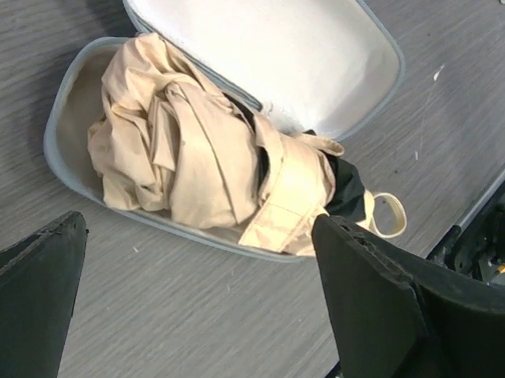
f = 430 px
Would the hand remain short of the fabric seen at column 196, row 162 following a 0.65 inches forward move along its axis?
Yes
